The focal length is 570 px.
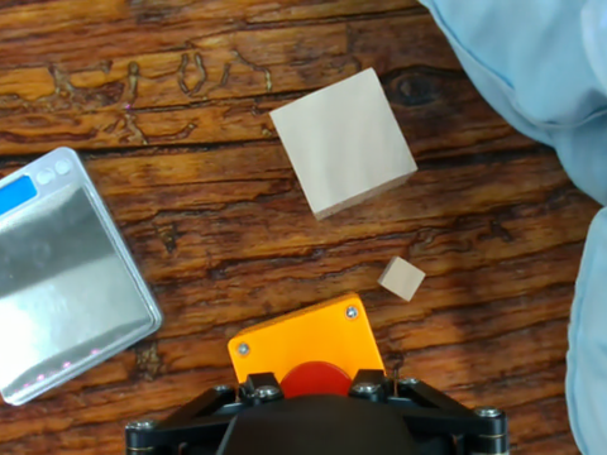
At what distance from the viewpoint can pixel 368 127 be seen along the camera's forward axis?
0.297m

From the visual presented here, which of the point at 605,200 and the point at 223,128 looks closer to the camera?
the point at 605,200

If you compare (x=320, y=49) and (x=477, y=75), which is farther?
(x=320, y=49)

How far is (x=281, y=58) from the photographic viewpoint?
36.4cm

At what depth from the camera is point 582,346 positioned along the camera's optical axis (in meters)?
0.305

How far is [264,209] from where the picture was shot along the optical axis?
0.359 meters

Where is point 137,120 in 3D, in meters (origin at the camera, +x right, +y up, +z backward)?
(-0.105, 0.068, -0.367)

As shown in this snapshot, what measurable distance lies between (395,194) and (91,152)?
193 mm

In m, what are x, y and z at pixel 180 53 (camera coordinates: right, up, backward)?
(-0.078, 0.110, -0.368)

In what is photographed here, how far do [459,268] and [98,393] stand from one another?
0.779 feet

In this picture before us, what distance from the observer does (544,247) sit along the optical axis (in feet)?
1.143

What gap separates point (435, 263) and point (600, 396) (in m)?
0.114

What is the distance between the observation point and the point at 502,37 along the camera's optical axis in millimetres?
289

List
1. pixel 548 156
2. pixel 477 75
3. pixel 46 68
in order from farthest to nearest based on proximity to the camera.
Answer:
pixel 46 68 > pixel 548 156 > pixel 477 75

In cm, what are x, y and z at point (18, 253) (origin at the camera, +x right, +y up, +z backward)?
(-17.3, -1.6, -35.4)

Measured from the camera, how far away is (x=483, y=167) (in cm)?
35.3

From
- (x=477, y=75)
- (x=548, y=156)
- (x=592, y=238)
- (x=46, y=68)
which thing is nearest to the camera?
(x=592, y=238)

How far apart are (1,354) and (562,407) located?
341mm

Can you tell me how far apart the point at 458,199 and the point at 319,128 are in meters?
0.109

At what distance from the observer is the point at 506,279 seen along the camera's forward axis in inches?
13.72

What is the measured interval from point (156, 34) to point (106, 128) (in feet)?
0.221

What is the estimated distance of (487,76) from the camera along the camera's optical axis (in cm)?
31.2

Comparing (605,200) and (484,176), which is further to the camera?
(484,176)
